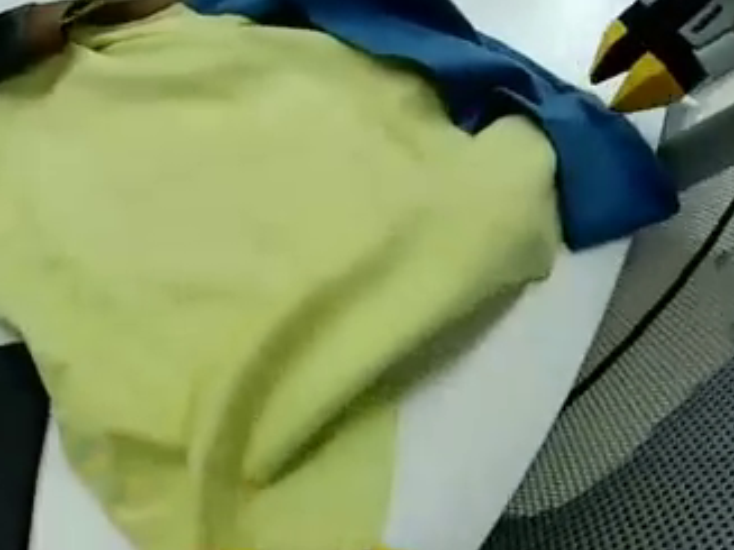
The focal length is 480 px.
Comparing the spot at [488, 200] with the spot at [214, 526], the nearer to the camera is the spot at [214, 526].
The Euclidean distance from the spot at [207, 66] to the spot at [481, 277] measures 17.6 cm.
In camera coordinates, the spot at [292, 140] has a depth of 20.7 cm.
